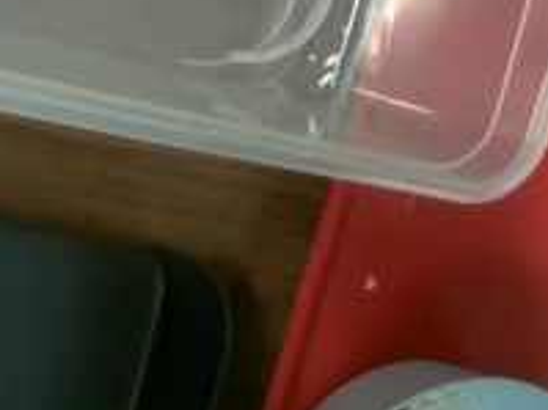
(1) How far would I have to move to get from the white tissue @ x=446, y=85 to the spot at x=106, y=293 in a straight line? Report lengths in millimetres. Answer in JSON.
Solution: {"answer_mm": null}
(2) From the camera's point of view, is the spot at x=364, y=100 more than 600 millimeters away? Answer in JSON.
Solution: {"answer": false}
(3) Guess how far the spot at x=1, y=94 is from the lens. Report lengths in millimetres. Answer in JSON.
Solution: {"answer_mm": 165}
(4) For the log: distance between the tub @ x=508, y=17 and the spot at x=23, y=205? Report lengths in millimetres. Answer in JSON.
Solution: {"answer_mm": 149}
